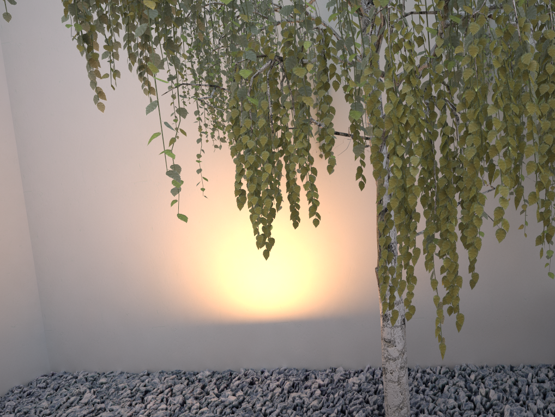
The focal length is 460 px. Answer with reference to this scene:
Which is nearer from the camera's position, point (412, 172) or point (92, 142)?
point (412, 172)

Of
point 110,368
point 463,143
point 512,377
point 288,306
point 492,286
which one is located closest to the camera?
point 463,143

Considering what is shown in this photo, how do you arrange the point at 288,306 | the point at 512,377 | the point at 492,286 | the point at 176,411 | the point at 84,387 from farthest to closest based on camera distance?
the point at 84,387
the point at 288,306
the point at 176,411
the point at 492,286
the point at 512,377

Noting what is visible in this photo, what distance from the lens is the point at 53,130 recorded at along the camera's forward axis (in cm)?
324

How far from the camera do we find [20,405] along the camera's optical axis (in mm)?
2839

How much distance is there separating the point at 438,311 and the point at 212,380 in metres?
2.11

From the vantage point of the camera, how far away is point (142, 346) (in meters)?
3.10

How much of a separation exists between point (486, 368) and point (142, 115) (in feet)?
7.96

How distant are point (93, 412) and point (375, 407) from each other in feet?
4.76

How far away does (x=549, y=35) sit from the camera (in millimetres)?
758

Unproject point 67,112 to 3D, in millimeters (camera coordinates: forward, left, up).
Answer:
(3196, 1198, 552)

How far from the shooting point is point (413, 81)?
809 millimetres

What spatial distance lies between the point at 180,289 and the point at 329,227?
39.5 inches

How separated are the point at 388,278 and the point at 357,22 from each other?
5.90 ft

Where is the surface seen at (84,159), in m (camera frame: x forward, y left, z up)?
(3.17, 1.11, 0.28)

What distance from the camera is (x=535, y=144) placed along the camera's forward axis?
702mm

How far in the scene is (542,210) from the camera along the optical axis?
209cm

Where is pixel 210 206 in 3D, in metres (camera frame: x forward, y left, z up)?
(2.85, 0.37, 0.01)

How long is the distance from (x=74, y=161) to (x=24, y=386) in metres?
1.36

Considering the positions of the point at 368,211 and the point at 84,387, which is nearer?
the point at 368,211

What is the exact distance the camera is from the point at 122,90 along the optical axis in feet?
9.96

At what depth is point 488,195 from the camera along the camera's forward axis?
2198 mm

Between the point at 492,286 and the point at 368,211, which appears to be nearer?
the point at 492,286
